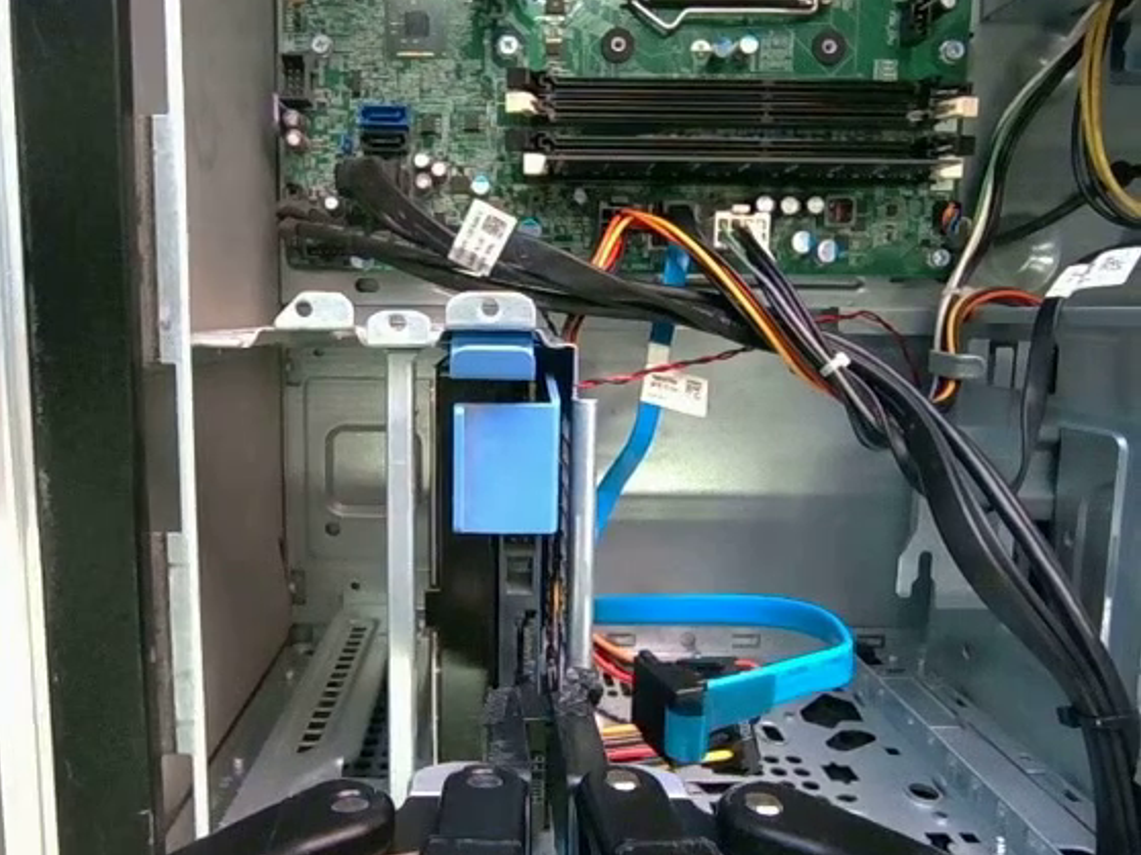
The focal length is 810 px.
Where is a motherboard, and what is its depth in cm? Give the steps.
Pixel: (563, 64)
Opposite edges: (279, 92), (968, 92)
Size in the image = 968 - 279 = 689 px
Real size ≈ 23.6 cm
Distance from the camera = focal length × real size / size in the image = 810 × 23.6 / 689 = 27.7 cm
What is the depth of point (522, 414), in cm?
16.0
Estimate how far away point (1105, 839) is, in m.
0.19
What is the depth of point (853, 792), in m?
0.23
